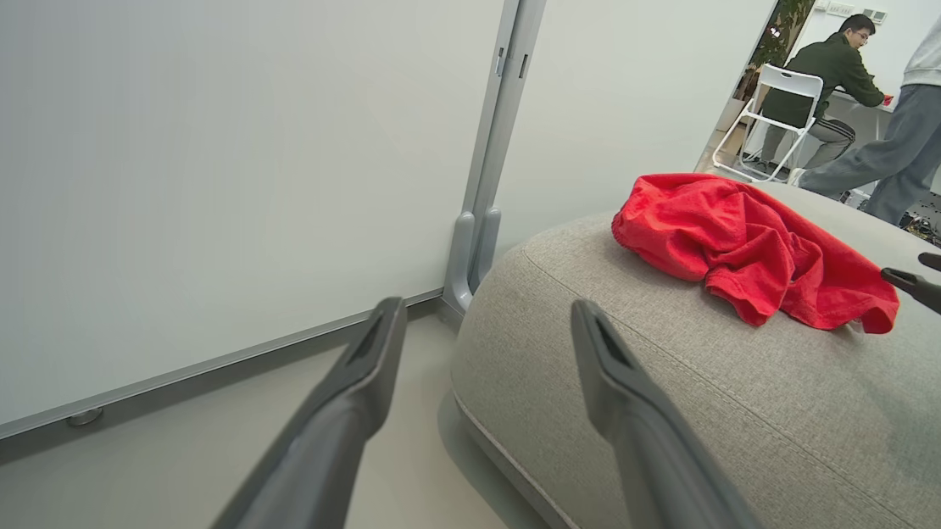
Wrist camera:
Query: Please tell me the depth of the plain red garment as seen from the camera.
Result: Around 15.2 inches
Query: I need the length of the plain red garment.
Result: Around 10.0 inches
